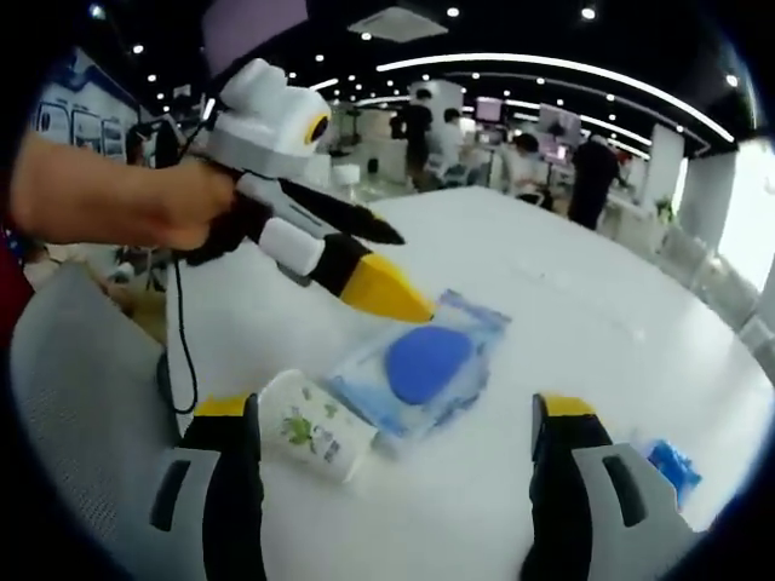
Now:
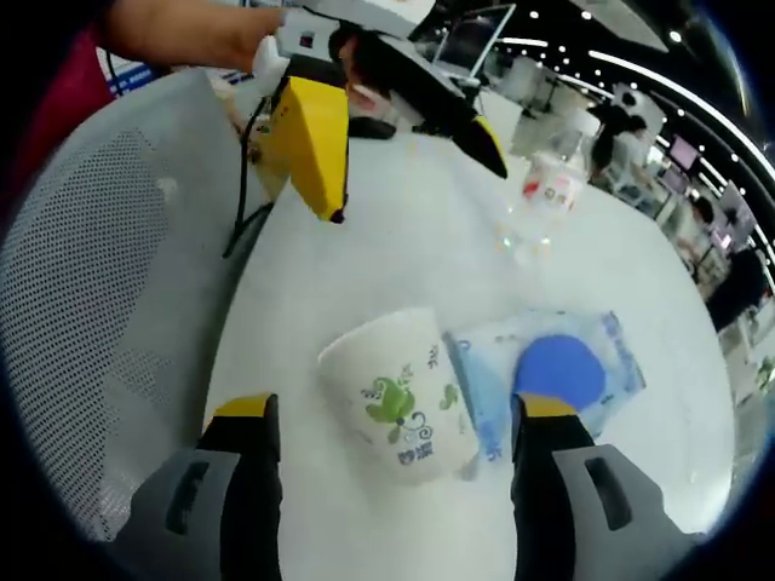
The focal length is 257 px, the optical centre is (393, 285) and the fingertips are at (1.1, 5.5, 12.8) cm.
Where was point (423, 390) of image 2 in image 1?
[311, 414]
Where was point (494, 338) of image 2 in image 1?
[357, 362]
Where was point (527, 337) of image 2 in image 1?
[383, 348]
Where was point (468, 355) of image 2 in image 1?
[344, 383]
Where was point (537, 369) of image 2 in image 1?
[401, 365]
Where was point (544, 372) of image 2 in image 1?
[408, 363]
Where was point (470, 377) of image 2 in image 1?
[348, 393]
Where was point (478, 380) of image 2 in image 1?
[361, 394]
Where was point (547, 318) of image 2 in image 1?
[394, 327]
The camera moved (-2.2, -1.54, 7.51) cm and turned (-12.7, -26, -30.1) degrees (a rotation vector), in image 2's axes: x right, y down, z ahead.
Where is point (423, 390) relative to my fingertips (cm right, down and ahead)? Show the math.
Match in image 1: (311, 414)
Lens distortion: noticeable, but triangulation still works here
With the camera's turn undone = (311, 414) rotated by (12.7, 26, 30.1) degrees = (395, 322)
Disparity in y = 322 − 390 = -68 px
Pixels from centre = 322 − 285 = 37 px
Depth = (focal length × move down − pixels from centre × move ahead) / disparity = (257 × (-1.54) − 37 × 7.51) / (-68) = (-395.78 − 277.87) / (-68) = -673.65 / (-68) = 9.9 cm
Right of the camera ≈ 1.2 cm
Down from the camera ≈ 4.3 cm
Offset = (right, down, depth) − fingertips = (1.2, 4.3, 9.9) − (1.1, 5.5, 12.8) = (0.1, -1.2, -2.9) cm
Is that point where the fingertips would close? maybe
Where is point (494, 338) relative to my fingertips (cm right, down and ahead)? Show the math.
Match in image 1: (357, 362)
Lens distortion: too large to triangulate
Depth by eye ≈ 18.6 cm
Right of the camera ≈ 7.9 cm
Down from the camera ≈ 4.1 cm
Offset = (right, down, depth) − fingertips = (7.9, 4.1, 18.6) − (1.1, 5.5, 12.8) = (6.8, -1.4, 5.8) cm
Is that point where the fingertips would close? no
